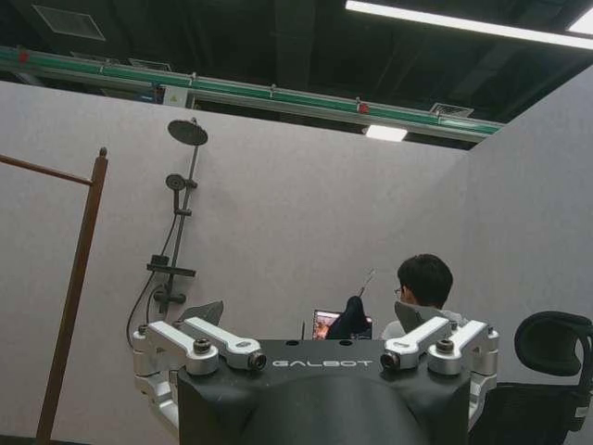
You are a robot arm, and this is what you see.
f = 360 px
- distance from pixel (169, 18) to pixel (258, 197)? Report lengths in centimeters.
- 333.1 centimeters
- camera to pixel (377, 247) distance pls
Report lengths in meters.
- 2.369 meters
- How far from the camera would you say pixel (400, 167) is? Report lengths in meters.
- 2.464 meters
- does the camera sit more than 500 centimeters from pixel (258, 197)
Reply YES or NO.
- NO
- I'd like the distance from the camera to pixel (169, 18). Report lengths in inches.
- 172.8 inches
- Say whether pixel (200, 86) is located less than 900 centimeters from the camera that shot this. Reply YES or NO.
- YES
